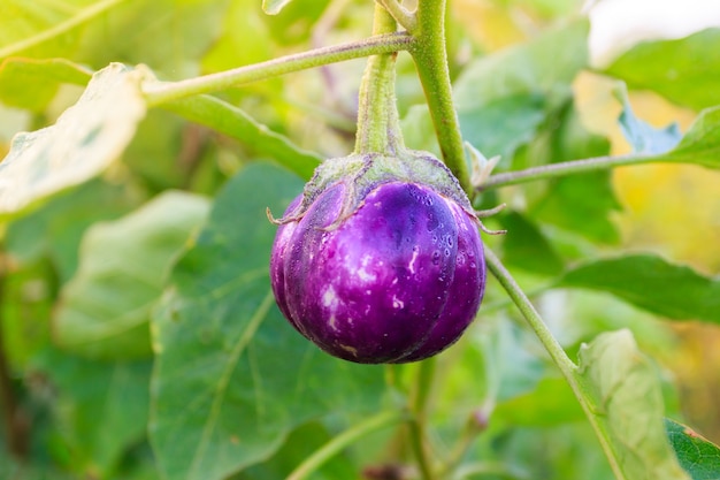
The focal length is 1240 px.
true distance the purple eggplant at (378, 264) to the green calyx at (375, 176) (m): 0.040
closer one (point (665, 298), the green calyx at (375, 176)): green calyx at (375, 176)
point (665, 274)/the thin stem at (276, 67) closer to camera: thin stem at (276, 67)
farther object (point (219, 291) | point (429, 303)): point (219, 291)
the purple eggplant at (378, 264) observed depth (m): 0.405
